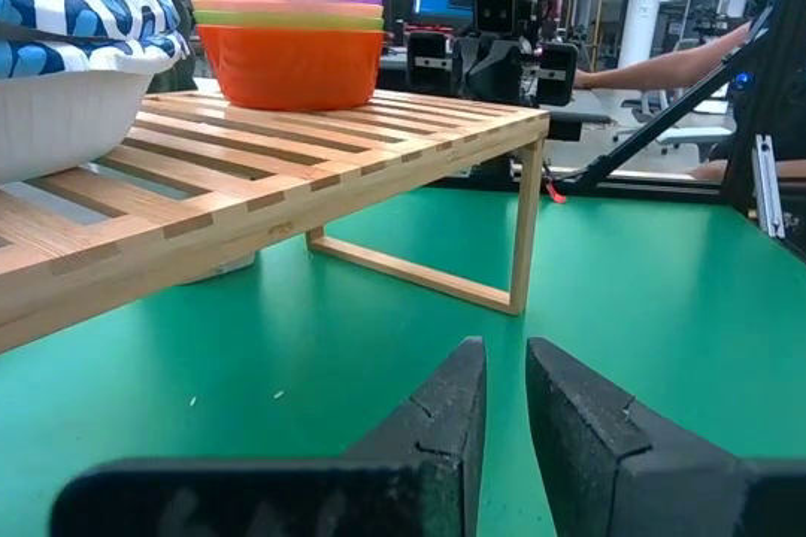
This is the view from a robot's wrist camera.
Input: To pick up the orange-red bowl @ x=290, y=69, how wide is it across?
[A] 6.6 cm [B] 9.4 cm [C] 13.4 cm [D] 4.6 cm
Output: [D] 4.6 cm
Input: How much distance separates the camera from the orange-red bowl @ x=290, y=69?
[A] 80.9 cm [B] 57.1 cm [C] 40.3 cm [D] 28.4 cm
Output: [D] 28.4 cm
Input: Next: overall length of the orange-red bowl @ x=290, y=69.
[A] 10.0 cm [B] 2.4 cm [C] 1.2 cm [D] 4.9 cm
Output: [A] 10.0 cm
